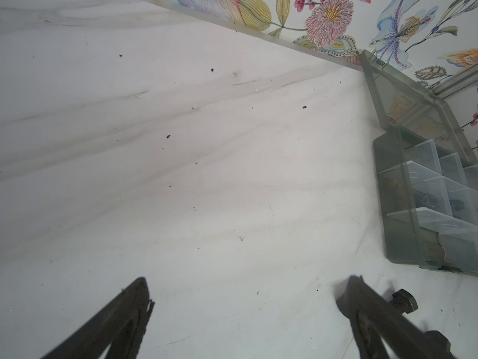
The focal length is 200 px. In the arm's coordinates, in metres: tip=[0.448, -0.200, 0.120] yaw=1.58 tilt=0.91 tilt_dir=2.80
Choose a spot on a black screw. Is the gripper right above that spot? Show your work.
Black screw: at (402, 303)
Where the gripper would land: (201, 273)
Offset right in the picture ≈ 0.249 m
Offset up in the picture ≈ -0.037 m
Picture right, in the arm's axes = (cos(yaw), sin(yaw)) = (cos(1.58), sin(1.58)) = (-0.009, 1.000)
Picture up, in the arm's axes = (-sin(yaw), cos(yaw)) = (-1.000, -0.009)
Move = offset right × picture right + offset up × picture up = 0.249 × (-0.009, 1.000) + (-0.037) × (-1.000, -0.009) = (0.035, 0.249) m
Goal = tip + move = (0.448, -0.200) + (0.035, 0.249) = (0.483, 0.049) m
Distance to move = √(0.035² + 0.249²) = 0.251 m
Lined up (within 0.02 m)? 0.251 ≥ 0.02, so no
